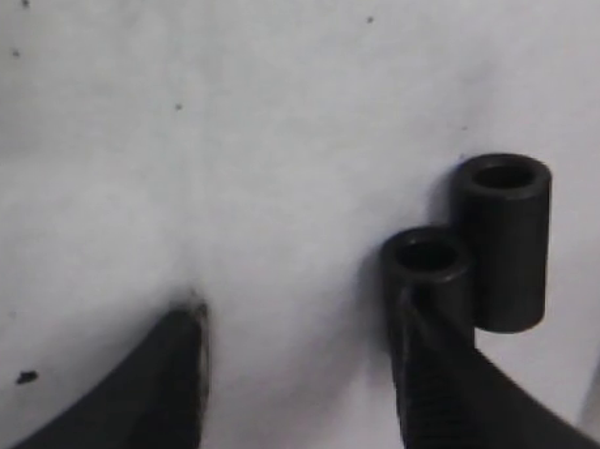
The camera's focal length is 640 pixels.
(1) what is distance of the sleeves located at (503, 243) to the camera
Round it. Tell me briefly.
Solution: Its depth is about 12 centimeters.
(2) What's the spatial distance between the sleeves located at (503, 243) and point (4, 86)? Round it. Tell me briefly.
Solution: They're about 9 centimeters apart.
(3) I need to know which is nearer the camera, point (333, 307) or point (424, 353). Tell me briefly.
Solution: Looks like point (424, 353).
